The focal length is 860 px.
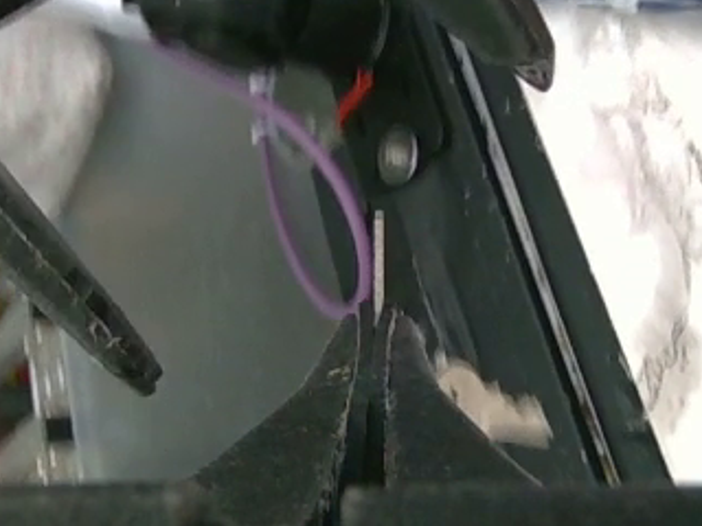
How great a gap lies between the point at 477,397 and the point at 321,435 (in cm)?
34.8

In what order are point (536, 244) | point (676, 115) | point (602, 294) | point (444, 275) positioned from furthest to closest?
point (444, 275) > point (536, 244) > point (602, 294) > point (676, 115)

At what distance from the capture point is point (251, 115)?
60.2 cm

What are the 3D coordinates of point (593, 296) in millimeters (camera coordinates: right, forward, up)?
(111, 389, -15)

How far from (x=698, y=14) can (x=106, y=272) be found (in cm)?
55.0

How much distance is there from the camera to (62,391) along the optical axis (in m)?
0.808

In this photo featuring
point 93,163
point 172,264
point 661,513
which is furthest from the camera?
point 93,163

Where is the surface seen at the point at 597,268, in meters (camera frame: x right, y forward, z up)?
(0.113, 0.386, -0.002)

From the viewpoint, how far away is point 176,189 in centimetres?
67.2

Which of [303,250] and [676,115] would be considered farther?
[303,250]

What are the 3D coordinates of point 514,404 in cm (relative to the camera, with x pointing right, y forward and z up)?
(8.0, 41.8, -6.8)

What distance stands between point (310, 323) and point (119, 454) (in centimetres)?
26.7

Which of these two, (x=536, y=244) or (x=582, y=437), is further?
(x=536, y=244)

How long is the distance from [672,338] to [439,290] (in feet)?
0.449

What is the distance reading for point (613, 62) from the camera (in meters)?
0.384

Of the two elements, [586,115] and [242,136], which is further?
[242,136]

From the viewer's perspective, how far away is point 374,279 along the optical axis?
495 millimetres

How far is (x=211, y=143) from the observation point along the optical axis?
0.637 m

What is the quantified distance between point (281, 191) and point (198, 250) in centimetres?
10.5

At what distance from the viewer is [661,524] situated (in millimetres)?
33

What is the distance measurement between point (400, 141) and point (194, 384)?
260mm

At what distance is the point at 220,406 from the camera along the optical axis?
0.608 metres

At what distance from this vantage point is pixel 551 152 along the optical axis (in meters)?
0.409
